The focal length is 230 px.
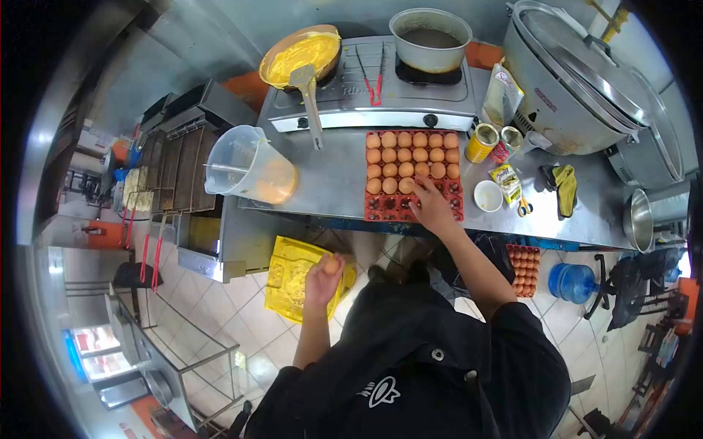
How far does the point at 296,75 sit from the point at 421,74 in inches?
15.17

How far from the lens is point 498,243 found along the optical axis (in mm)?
830

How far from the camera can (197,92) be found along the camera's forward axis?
53.7 cm

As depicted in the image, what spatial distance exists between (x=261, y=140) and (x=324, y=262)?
365 millimetres

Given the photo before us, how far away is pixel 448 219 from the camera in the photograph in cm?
47.9

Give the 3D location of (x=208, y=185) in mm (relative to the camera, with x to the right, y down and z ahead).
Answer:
(-459, -126, 544)

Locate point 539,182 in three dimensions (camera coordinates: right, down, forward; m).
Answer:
(0.614, -0.161, 0.595)

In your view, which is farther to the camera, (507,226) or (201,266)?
(201,266)

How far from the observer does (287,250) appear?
1.064 metres

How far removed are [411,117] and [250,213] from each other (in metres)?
0.763

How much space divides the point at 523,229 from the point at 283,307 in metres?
1.102

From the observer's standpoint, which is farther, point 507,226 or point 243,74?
point 243,74

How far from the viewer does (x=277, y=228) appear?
3.717 ft

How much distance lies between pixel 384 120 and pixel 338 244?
0.994 metres

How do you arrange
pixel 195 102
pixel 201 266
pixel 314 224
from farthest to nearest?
pixel 314 224
pixel 201 266
pixel 195 102

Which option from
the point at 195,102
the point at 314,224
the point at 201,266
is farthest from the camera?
the point at 314,224

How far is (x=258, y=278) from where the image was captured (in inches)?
66.02

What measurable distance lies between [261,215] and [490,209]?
956mm

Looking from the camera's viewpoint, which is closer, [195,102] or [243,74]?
[195,102]

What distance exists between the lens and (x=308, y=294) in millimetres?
548

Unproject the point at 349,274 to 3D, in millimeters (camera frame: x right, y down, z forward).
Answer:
(-93, 313, 1499)

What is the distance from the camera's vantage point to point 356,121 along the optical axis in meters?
0.621

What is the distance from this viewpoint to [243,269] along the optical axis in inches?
35.03
